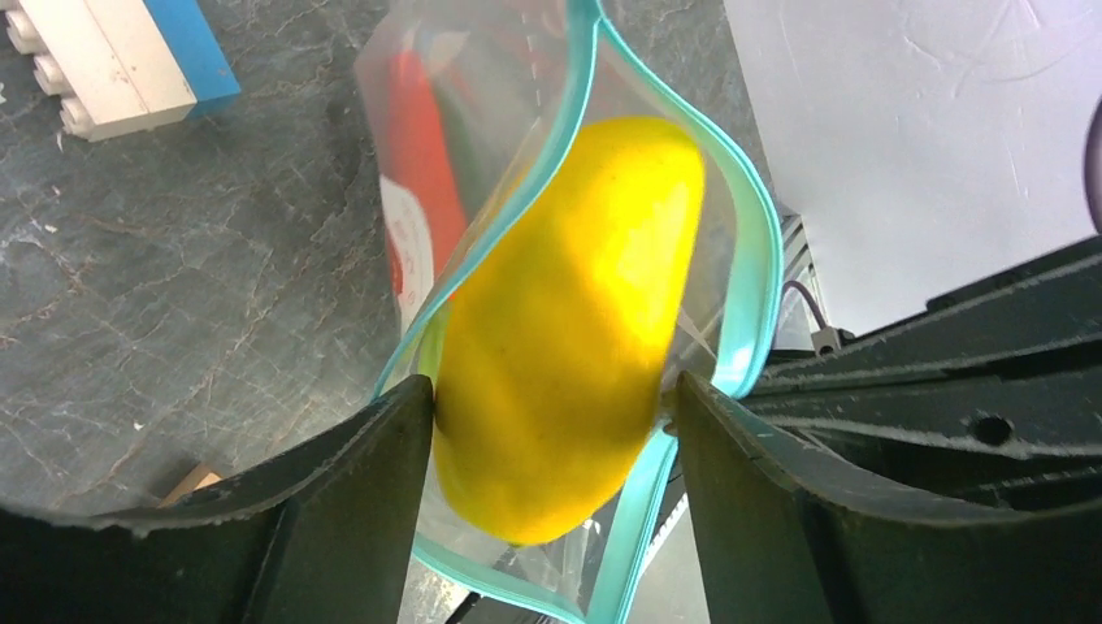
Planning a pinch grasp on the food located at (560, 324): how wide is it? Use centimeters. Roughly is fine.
5 cm.
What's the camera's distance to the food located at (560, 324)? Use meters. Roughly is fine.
0.13 m.
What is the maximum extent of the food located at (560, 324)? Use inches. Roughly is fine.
4 in.
